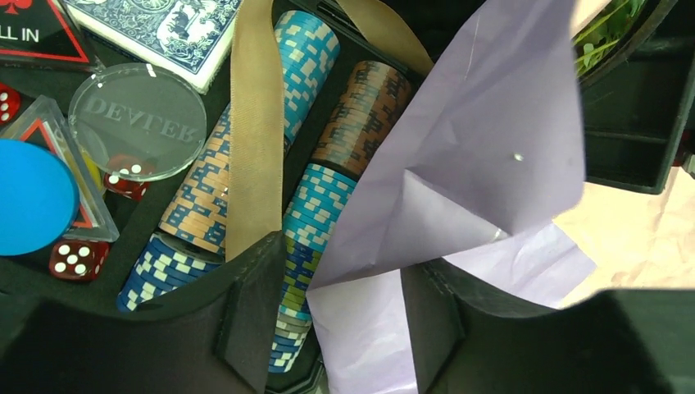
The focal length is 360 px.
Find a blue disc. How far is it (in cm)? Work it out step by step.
Position in the image: (39, 196)
Edges: (39, 148), (39, 249)
Apparent span = 249 - 148 = 101 px
Actual span ~ 4.4 cm
Depth = focal length * actual span / apparent span = 360 * 4.4 / 101 = 15.7 cm
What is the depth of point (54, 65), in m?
0.16
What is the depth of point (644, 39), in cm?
14.4
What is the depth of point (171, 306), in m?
0.07
